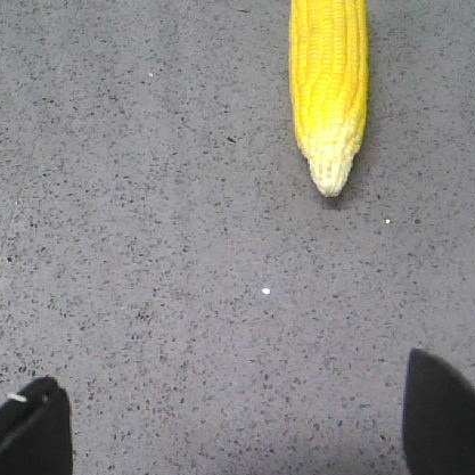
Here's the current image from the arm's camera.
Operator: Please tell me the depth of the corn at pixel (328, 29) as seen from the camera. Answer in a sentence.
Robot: From the viewpoint of this photo, the corn at pixel (328, 29) is 350 millimetres away.
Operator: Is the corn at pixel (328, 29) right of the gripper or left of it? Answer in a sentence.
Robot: The corn at pixel (328, 29) is positioned to the gripper's right.
